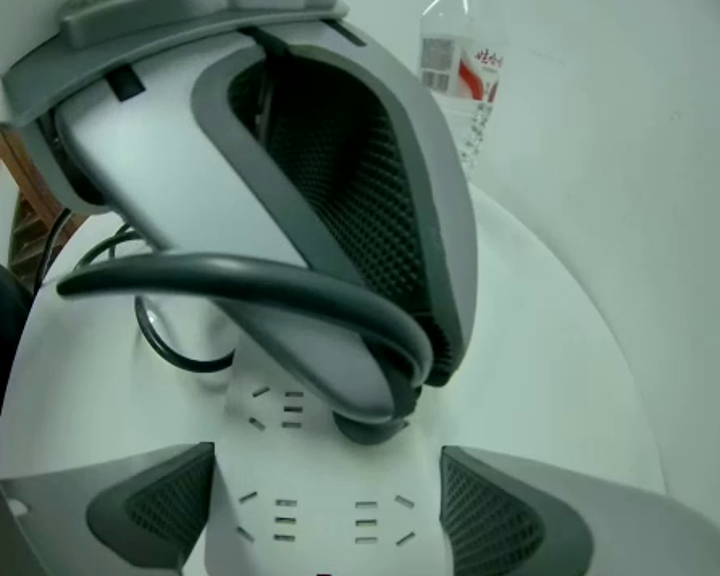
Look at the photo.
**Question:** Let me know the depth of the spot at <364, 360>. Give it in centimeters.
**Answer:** ~5.9 cm

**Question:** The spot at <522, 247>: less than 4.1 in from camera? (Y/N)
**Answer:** N

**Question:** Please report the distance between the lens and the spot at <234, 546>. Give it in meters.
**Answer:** ~0.040 m

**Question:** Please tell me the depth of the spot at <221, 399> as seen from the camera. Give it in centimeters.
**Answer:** ~11.4 cm

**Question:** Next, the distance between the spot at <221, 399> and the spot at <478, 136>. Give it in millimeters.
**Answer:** ~271 mm

